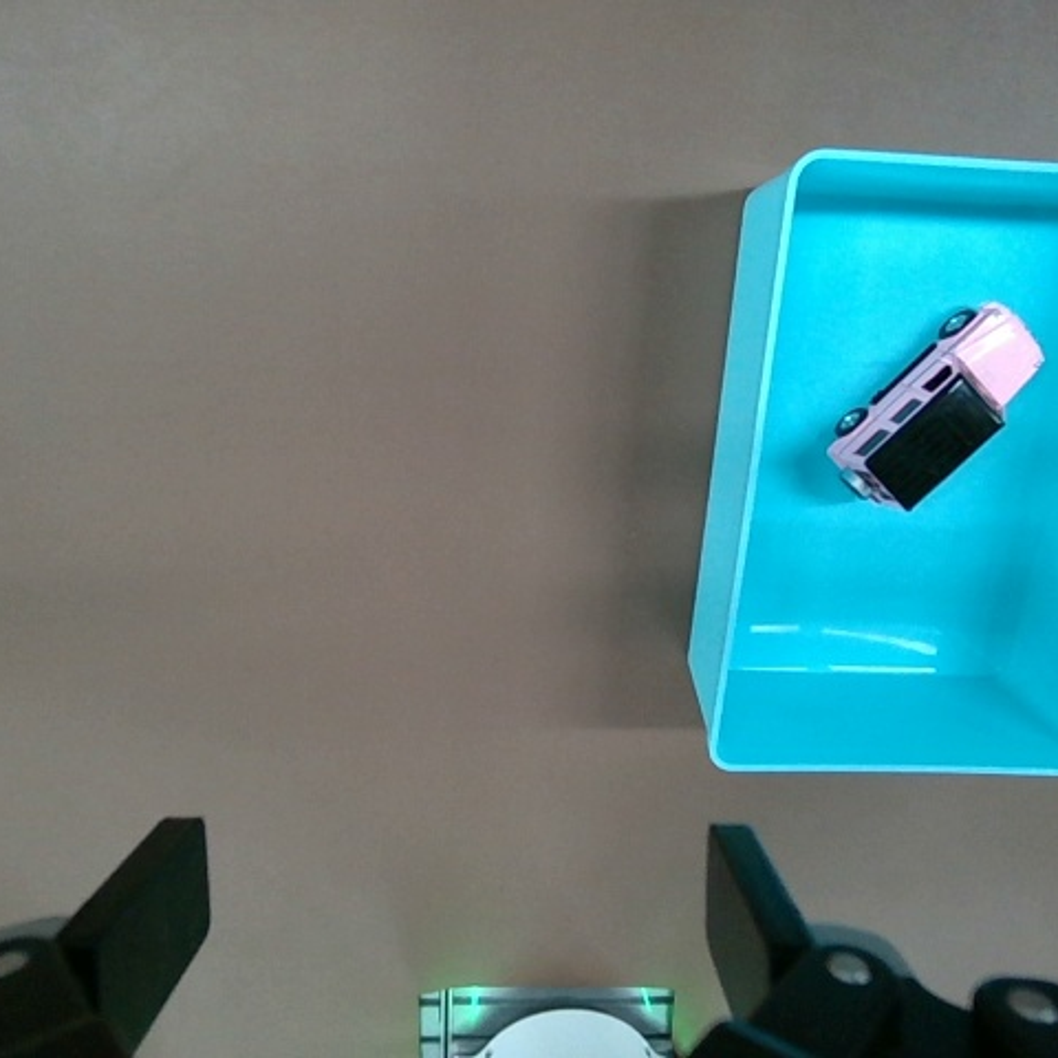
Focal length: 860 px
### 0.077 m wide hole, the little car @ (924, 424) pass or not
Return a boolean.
True

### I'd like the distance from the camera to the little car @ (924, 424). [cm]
46.7 cm

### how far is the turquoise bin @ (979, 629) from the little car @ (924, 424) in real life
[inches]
7.2 in

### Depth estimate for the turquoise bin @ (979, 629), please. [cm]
56.9 cm

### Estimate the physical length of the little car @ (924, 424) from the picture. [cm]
12.9 cm

